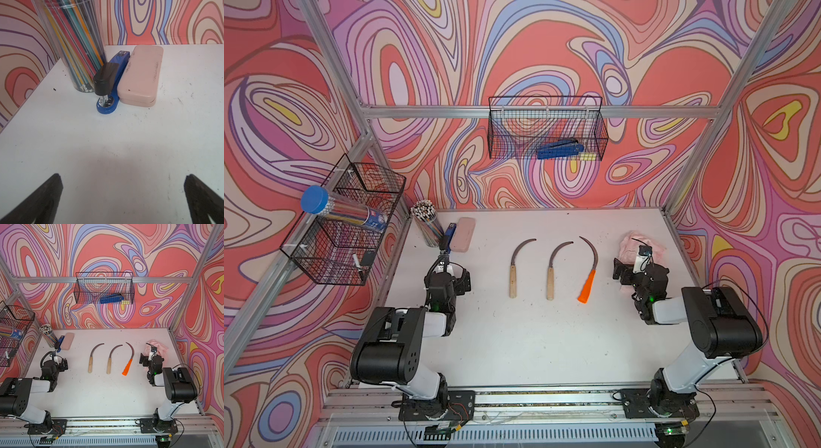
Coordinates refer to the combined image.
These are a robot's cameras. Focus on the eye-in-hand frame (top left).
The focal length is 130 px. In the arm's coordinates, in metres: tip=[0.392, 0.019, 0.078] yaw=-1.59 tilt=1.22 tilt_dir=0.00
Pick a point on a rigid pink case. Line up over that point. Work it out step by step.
Rigid pink case: at (141, 77)
Where the gripper would land: (125, 199)
Error right in the image ≈ 0.036 m
Error up in the image ≈ 0.167 m
Image right, in the arm's axes = (cos(yaw), sin(yaw)) = (cos(-1.59), sin(-1.59)) = (-0.019, -1.000)
Image up, in the arm's axes = (-sin(yaw), cos(yaw)) = (1.000, -0.019)
Move = error right * image right + error up * image up = 0.036 * (-0.019, -1.000) + 0.167 * (1.000, -0.019) = (0.166, -0.039) m
Goal = tip + move = (0.392, 0.019) + (0.166, -0.039) = (0.558, -0.020) m
Length of the move = sqrt(0.166^2 + (-0.039)^2) = 0.171 m
Lined up before moving (within 0.02 m)? 0.171 >= 0.02, so no
